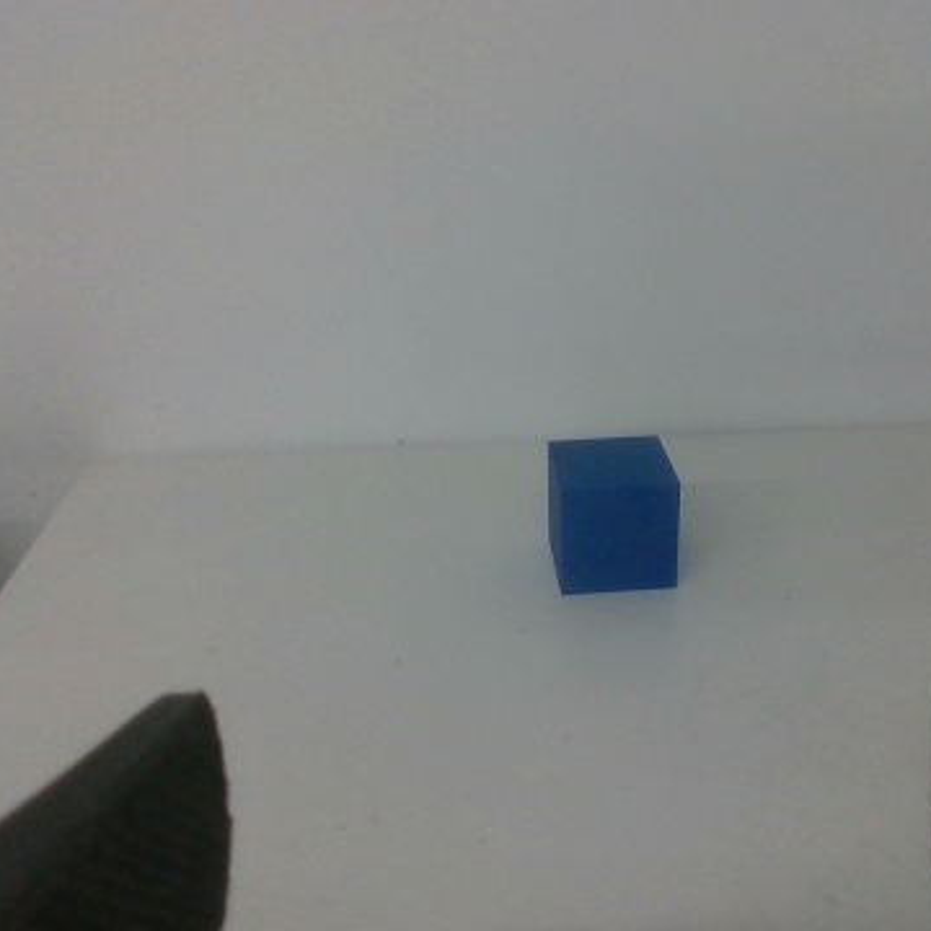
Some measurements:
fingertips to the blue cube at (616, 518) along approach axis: 34.6 cm.
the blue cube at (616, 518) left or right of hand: Right.
